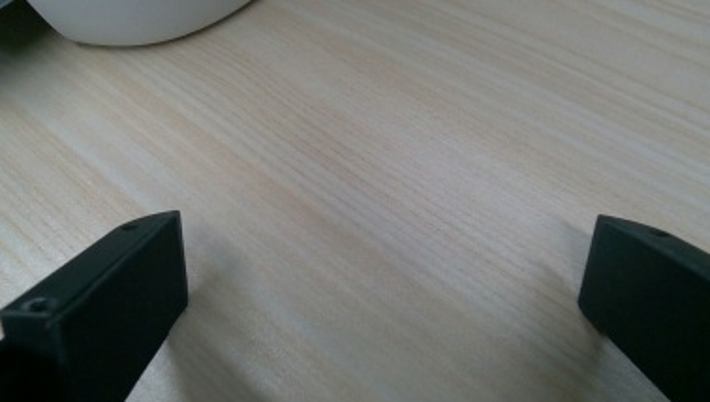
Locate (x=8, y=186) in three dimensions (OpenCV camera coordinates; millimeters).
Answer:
(-94, -4, 107)

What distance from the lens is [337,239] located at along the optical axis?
0.10 meters

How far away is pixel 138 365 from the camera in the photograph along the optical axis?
0.07 m

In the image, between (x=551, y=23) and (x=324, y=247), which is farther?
(x=551, y=23)

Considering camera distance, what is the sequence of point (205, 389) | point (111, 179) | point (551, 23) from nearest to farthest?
point (205, 389) < point (111, 179) < point (551, 23)

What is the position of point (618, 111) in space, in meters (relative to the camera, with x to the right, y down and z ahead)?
(0.080, -0.027, 0.125)

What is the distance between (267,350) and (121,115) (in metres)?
0.08

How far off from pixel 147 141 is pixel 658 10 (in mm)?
176

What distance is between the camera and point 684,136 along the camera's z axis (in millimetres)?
122

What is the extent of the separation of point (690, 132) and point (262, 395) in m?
0.14

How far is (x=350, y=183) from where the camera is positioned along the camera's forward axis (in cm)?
11.1

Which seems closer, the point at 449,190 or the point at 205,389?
the point at 205,389

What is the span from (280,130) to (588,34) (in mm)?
109

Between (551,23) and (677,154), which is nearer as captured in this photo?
(677,154)

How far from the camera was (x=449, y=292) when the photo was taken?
3.91 inches

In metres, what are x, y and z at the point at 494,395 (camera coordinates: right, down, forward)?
(0.030, 0.042, 0.090)

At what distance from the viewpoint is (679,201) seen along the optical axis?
0.11 m

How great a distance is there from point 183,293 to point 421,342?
2.17 inches

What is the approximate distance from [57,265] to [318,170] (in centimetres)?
7.0

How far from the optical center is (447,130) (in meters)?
0.12

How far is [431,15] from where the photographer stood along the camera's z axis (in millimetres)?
140

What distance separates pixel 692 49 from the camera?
0.450ft

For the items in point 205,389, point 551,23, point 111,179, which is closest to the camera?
point 205,389
